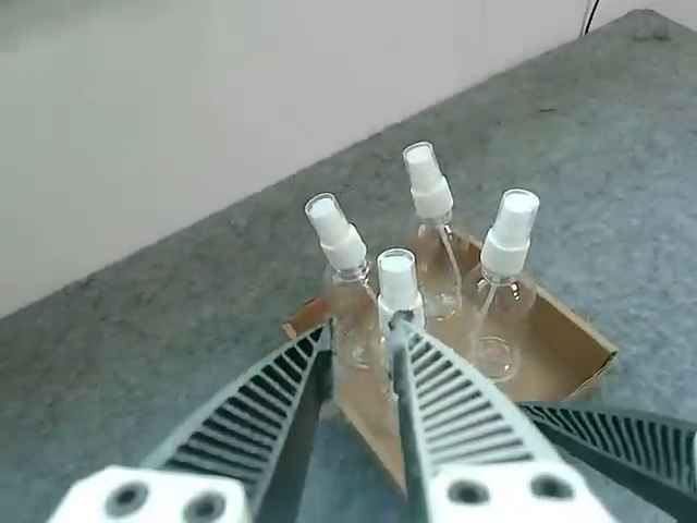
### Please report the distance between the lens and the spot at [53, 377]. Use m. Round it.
Estimated at 0.40 m.

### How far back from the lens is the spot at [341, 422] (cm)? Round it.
About 34 cm.

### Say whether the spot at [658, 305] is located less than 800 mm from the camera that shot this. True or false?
True.

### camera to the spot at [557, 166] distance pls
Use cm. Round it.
Its depth is about 46 cm.

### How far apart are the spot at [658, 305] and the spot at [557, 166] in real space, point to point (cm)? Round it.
Around 16 cm, point to point.

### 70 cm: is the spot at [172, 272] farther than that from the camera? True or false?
False.

